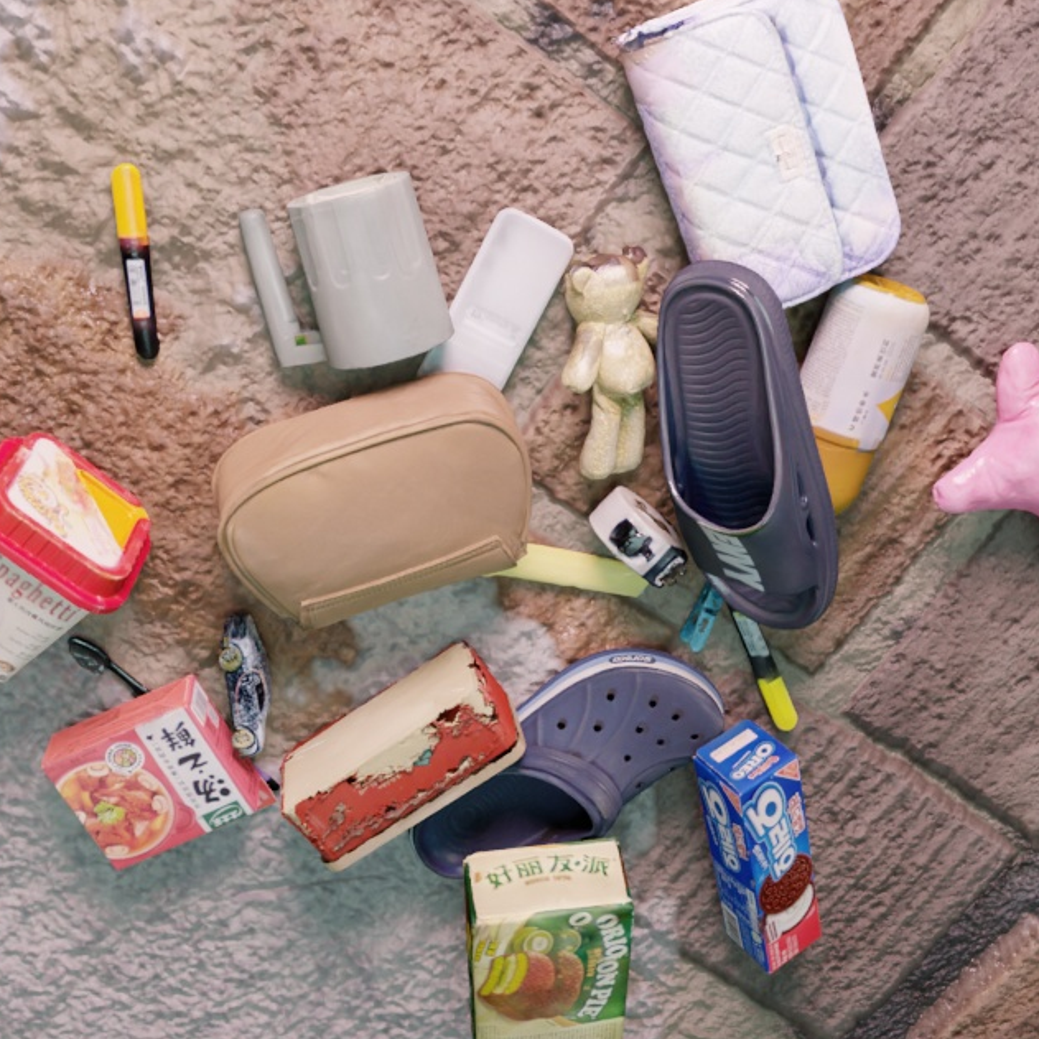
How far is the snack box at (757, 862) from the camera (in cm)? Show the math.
Edge pixels: (736, 724), (782, 966)
Actual span ~ 18.3 cm
Span in the image = sqrt((782 - 736)**2 + (966 - 724)**2) = 246 px
Focal length ~ 1510 px
Depth = focal length * actual span / span in the image = 1510 * 18.3 / 246 = 112.3 cm
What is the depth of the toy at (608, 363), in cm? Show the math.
Edge pixels: (613, 255), (605, 478)
Actual span ~ 14.8 cm
Span in the image = sqrt((613 - 605)**2 + (478 - 255)**2) = 223 px
Depth = focal length * actual span / span in the image = 1510 * 14.8 / 223 = 100.2 cm
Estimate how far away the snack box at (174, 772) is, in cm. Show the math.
Edge pixels: (64, 802), (229, 730)
Actual span ~ 12.7 cm
Span in the image = sqrt((229 - 64)**2 + (802 - 730)**2) = 180 px
Depth = focal length * actual span / span in the image = 1510 * 12.7 / 180 = 106.5 cm
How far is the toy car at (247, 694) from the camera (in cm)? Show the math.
Edge pixels: (234, 613), (258, 755)
Actual span ~ 10.1 cm
Span in the image = sqrt((258 - 234)**2 + (755 - 613)**2) = 144 px
Depth = focal length * actual span / span in the image = 1510 * 10.1 / 144 = 105.9 cm
